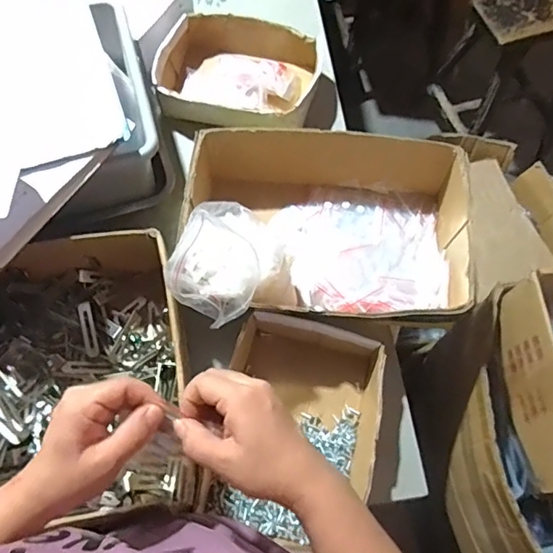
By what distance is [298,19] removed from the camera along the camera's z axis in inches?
33.54

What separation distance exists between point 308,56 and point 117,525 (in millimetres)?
674

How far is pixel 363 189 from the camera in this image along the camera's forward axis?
72.6 cm

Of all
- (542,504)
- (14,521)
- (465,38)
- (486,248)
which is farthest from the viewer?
(465,38)

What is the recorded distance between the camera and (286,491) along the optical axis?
34.8 cm

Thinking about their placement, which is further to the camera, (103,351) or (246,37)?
(246,37)

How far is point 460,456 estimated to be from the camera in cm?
64.6

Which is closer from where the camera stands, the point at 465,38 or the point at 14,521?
the point at 14,521

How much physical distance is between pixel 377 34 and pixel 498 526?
5.045 feet

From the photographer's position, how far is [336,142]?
0.666 m

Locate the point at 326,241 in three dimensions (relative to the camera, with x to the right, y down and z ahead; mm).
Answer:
(69, -48, 688)

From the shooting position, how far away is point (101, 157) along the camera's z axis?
558 millimetres

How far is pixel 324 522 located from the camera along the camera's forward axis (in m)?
0.342

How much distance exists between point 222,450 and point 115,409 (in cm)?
8.5

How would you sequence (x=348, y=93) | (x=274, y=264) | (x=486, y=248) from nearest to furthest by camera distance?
(x=274, y=264) < (x=486, y=248) < (x=348, y=93)

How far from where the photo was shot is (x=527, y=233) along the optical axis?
1.209 m

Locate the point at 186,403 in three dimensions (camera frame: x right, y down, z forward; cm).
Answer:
(-6.8, 9.7, 38.1)

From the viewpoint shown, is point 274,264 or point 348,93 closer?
point 274,264

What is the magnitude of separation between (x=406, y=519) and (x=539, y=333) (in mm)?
453

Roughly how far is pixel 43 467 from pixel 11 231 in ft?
0.906

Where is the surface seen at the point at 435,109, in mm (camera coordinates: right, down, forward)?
(528, -557, 1673)

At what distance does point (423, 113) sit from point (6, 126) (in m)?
1.374

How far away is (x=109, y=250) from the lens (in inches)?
25.78
